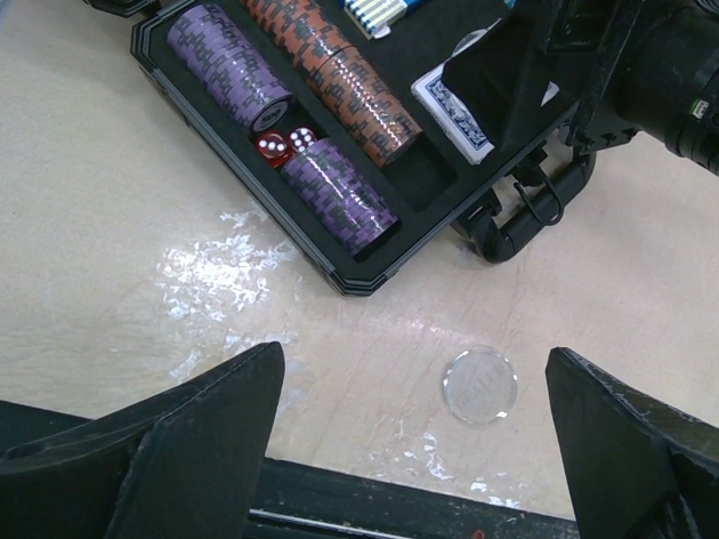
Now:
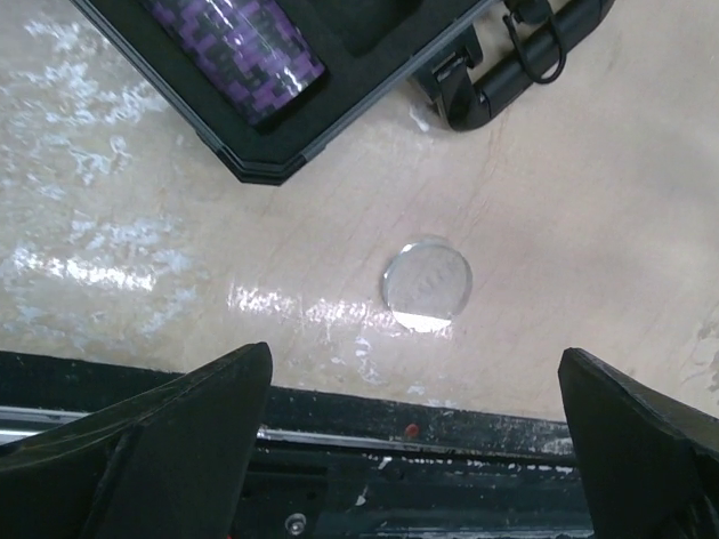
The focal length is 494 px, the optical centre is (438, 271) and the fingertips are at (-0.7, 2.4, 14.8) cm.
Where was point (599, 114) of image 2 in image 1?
[601, 247]
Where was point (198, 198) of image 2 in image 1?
[308, 318]
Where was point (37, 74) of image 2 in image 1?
[221, 242]
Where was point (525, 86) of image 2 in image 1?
[538, 228]
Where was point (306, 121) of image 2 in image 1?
[387, 252]
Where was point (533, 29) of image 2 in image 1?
[537, 189]
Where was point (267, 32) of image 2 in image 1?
[365, 198]
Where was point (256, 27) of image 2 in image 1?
[358, 196]
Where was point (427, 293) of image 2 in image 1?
[480, 393]
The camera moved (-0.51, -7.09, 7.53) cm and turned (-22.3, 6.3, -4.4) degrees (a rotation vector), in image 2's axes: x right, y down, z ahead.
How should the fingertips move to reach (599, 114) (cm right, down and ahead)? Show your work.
Same point in image 1: (601, 247)
Lens distortion: small
With the camera's turn undone = (601, 247) rotated by (22.3, -6.3, 4.4) degrees = (564, 56)
Parallax in y = 56 - 114 = -58 px
Pixels from centre = 56 - 271 = -215 px
Depth = (focal length * move down - pixels from centre * move ahead) / parallax = (494 * (-7.09) - (-215) * 7.53) / (-58) = (-3502.46 - (-1618.95)) / (-58) = -1883.51 / (-58) = 32.5 cm
Right of the camera = (x - centre x) * depth / focal length = (599 - 438) * 32.5 / 494 = 10.6 cm
Down from the camera = (y - centre y) * depth / focal length = (114 - 271) * 32.5 / 494 = -10.3 cm
From the fingertips = (right, down, depth) - fingertips = (10.6, -10.3, 32.5) - (-0.7, 2.4, 14.8) = (11.3, -12.7, 17.7) cm
Between the fingers? no
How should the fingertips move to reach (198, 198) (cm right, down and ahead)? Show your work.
Same point in image 1: (308, 318)
Lens distortion: small
With the camera's turn undone = (308, 318) rotated by (22.3, -6.3, 4.4) degrees = (244, 106)
Parallax in y = 106 - 198 = -92 px
Pixels from centre = 106 - 271 = -165 px
Depth = (focal length * move down - pixels from centre * move ahead) / parallax = (494 * (-7.09) - (-165) * 7.53) / (-92) = (-3502.46 - (-1242.45)) / (-92) = -2260.01 / (-92) = 24.6 cm
Right of the camera: about -12.1 cm
Down from the camera: about -3.7 cm
From the fingertips = (right, down, depth) - fingertips = (-12.1, -3.7, 24.6) - (-0.7, 2.4, 14.8) = (-11.4, -6.1, 9.8) cm
Between the fingers? no
